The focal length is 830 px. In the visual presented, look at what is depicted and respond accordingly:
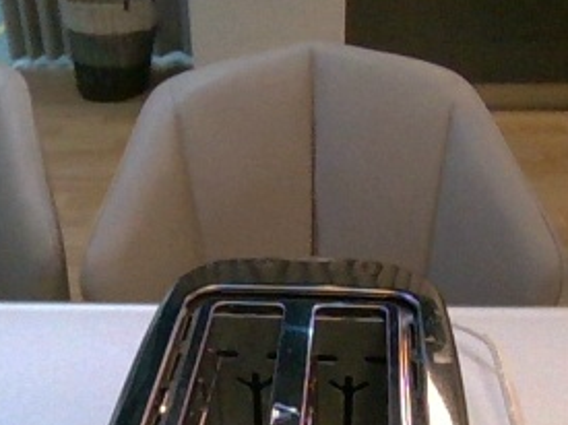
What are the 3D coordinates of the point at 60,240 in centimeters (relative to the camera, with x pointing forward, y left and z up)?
(89.8, 24.3, -3.1)

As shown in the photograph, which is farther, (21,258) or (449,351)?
(21,258)

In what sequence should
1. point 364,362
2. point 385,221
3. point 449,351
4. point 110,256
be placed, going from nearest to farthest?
point 449,351
point 364,362
point 110,256
point 385,221

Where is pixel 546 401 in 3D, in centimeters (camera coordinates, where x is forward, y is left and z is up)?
(64.6, -21.0, -15.1)

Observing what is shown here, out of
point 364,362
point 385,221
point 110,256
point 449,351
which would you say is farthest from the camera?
point 385,221

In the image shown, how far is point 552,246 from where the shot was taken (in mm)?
847

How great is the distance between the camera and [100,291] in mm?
823

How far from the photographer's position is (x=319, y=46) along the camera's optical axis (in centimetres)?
96.2

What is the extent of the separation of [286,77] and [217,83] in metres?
0.079

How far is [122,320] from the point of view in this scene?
771 millimetres

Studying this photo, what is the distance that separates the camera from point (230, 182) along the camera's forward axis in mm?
916

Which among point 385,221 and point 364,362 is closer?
point 364,362

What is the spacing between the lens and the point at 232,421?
0.455 metres

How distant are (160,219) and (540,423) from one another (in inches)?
17.16

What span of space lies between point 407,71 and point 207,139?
0.761ft

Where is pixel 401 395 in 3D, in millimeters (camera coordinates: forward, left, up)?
(363, -53, -82)

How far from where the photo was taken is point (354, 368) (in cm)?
44.1

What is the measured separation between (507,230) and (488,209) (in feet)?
0.101

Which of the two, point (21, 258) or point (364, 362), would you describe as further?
point (21, 258)

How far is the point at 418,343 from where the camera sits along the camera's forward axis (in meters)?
0.398

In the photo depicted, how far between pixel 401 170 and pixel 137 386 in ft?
1.968

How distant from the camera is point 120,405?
360mm

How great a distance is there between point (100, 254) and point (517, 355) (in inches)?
16.37
